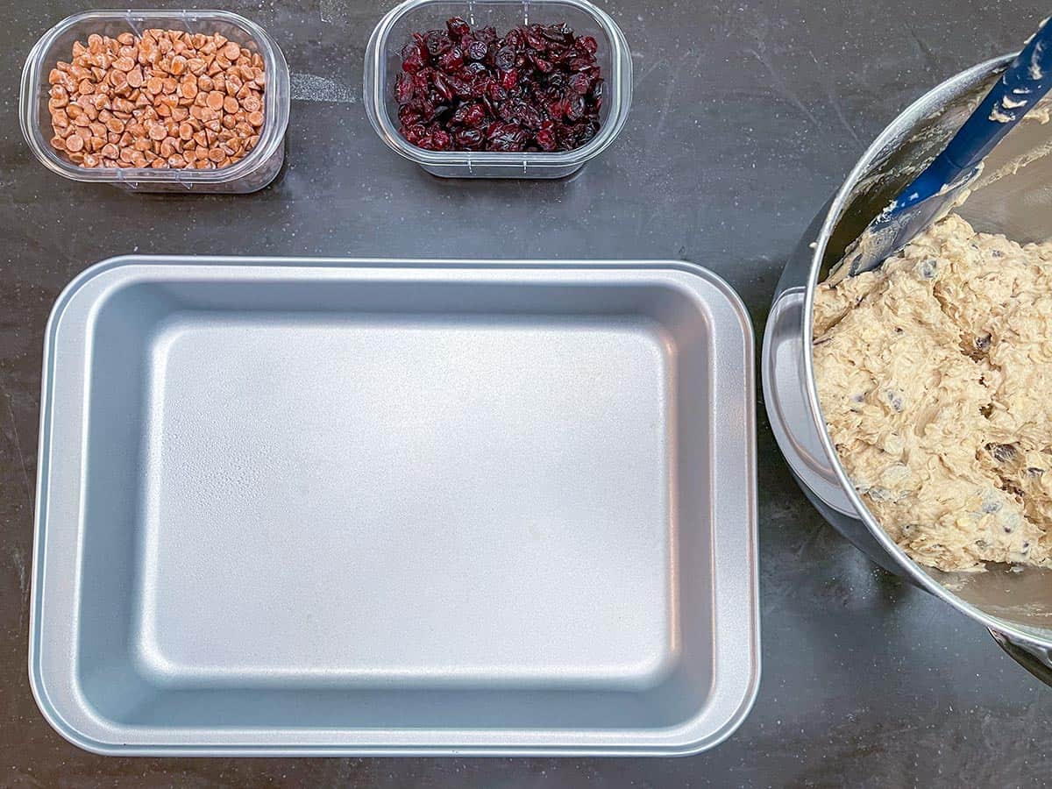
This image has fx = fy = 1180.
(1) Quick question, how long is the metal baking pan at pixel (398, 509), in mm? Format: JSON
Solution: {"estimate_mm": 356}
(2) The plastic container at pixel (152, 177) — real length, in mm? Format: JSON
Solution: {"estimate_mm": 130}
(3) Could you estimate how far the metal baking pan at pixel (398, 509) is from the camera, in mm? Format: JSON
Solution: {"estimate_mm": 591}
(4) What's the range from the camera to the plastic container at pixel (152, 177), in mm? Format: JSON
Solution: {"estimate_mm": 565}
